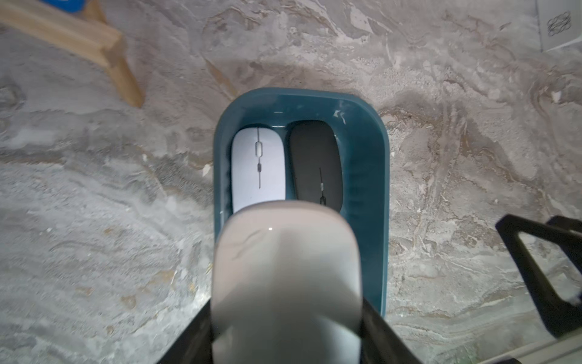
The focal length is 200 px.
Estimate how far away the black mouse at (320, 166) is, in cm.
22.9
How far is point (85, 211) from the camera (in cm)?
20.5
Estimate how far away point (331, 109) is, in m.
0.199
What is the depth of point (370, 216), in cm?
22.1
